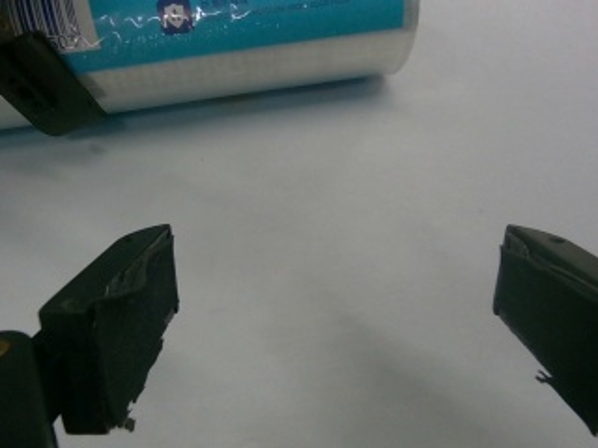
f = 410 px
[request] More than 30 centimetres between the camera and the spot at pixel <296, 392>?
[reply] nope
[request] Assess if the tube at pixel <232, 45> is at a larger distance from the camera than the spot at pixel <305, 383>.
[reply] yep
